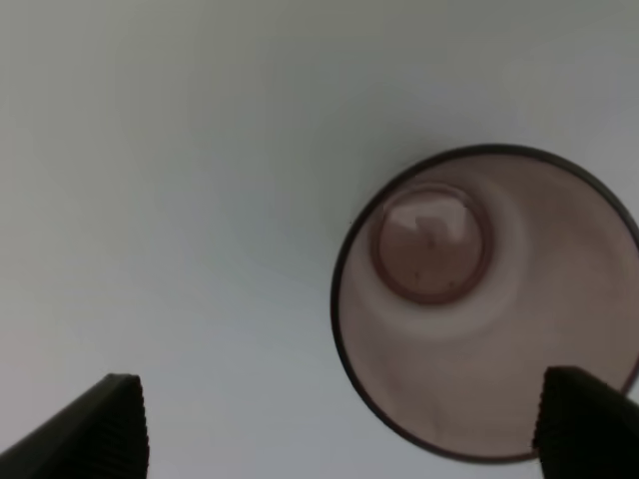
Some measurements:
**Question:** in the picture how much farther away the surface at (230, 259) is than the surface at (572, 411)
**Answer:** 8.7 centimetres.

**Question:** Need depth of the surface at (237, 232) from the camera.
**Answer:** 19.4 centimetres.

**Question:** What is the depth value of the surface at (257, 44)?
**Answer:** 18.8 centimetres.

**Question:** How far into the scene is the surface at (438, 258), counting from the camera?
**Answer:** 20.5 centimetres.

